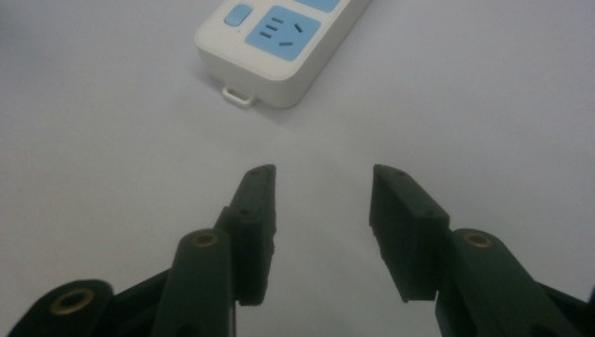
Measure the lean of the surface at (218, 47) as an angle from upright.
roughly 86°

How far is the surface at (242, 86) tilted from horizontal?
roughly 82°

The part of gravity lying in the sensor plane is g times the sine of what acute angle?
roughly 22°

